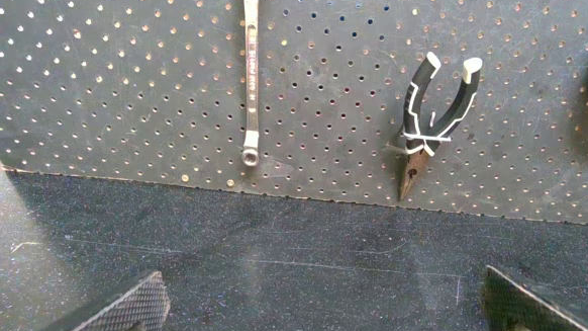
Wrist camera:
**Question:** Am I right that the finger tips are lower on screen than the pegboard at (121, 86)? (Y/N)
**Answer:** Y

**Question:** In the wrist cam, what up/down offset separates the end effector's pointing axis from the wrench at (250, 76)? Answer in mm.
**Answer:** up 14 millimeters

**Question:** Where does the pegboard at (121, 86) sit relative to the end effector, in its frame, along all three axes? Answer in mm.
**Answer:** left 211 millimeters, up 2 millimeters and forward 243 millimeters

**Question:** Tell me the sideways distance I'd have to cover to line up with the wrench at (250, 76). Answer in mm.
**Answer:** left 78 millimeters

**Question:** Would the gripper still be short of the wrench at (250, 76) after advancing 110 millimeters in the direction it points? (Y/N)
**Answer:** Y

